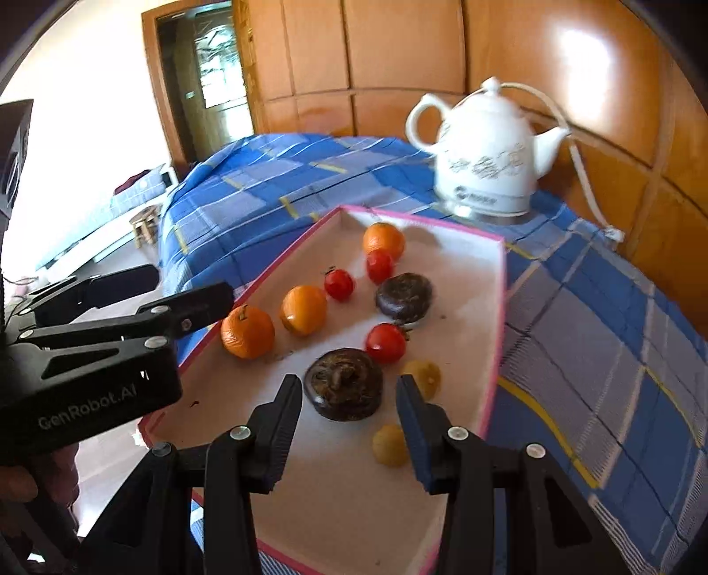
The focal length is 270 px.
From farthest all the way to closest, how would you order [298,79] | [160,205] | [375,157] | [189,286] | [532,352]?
[160,205]
[298,79]
[375,157]
[189,286]
[532,352]

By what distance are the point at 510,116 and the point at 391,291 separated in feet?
0.911

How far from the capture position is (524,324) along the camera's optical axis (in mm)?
191

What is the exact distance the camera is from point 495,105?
22.9 centimetres

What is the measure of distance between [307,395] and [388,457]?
6.1 centimetres

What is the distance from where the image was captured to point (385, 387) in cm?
17.1

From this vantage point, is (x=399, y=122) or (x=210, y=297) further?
(x=399, y=122)

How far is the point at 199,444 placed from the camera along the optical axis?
0.484 feet

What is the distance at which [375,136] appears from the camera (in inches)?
25.59

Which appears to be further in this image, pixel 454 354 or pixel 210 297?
pixel 454 354

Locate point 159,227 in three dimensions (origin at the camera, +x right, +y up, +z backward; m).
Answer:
(-0.463, 0.199, -0.530)

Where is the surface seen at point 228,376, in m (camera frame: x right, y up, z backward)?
(-0.090, -0.051, -0.185)

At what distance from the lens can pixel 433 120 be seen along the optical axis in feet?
1.580

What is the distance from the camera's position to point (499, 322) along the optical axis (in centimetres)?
16.7

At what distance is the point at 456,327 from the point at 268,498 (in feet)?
0.584

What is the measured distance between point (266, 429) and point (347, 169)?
509 millimetres

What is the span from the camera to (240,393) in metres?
0.175

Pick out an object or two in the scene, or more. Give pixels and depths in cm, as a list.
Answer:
- white electric kettle (487, 164): 26.0 cm
- pink-rimmed tray (496, 336): 16.1 cm
